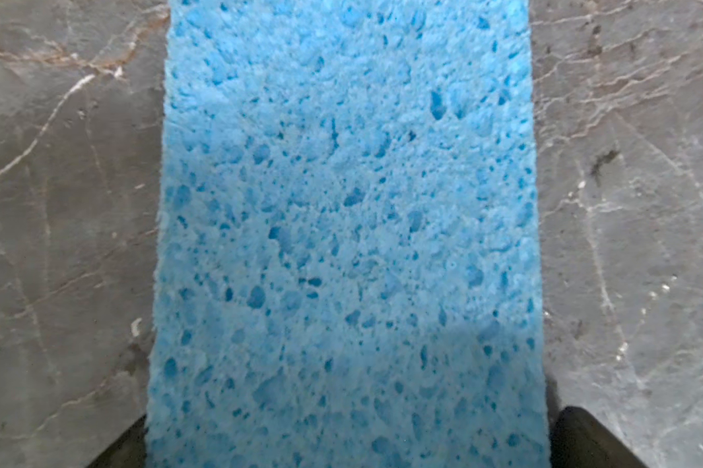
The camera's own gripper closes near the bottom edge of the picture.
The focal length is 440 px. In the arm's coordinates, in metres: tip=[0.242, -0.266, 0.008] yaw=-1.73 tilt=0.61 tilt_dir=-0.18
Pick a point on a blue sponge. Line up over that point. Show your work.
Blue sponge: at (348, 229)
Going straight down, the gripper lands at: (363, 446)
Error right in the picture ≈ -0.003 m
Error up in the picture ≈ 0.043 m
Picture right, in the arm's axes = (cos(yaw), sin(yaw)) = (cos(-1.73), sin(-1.73)) = (-0.159, -0.987)
Picture up, in the arm's axes = (-sin(yaw), cos(yaw)) = (0.987, -0.159)
Move = error right · picture right + error up · picture up = -0.003 · (-0.159, -0.987) + 0.043 · (0.987, -0.159) = (0.043, -0.004) m
Goal = tip + move = (0.242, -0.266) + (0.043, -0.004) = (0.285, -0.270) m
Length of the move = √(0.043² + (-0.004)²) = 0.043 m
Lined up already (within 0.02 m)? 0.043 ≥ 0.02, so no
